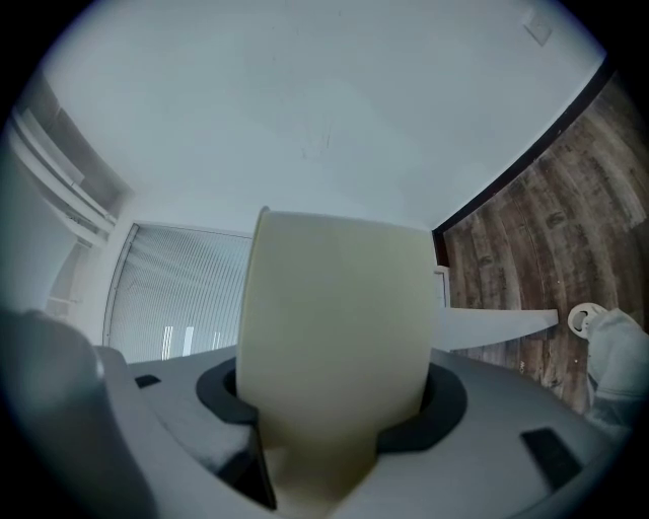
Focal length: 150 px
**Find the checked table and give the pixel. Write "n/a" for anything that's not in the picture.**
n/a

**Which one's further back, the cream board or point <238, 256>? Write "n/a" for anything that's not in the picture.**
point <238, 256>

